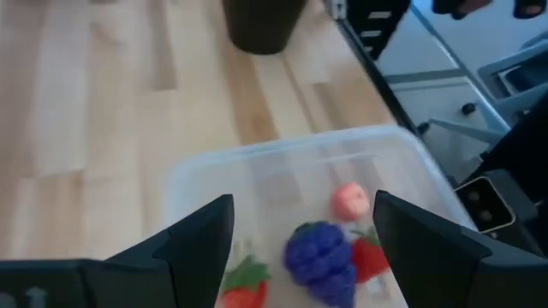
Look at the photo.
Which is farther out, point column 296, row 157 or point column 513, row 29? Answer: point column 513, row 29
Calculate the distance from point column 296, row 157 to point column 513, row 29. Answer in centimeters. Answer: around 283 centimeters
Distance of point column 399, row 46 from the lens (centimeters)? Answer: around 182 centimeters
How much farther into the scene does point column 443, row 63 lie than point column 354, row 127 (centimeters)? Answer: around 149 centimeters
